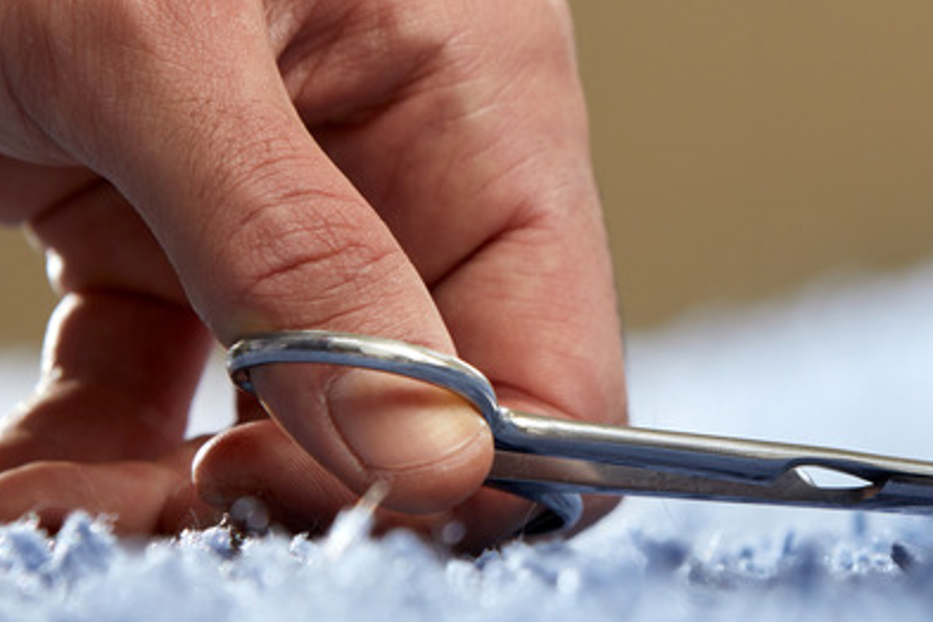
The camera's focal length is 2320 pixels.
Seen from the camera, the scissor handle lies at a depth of 278 millimeters.
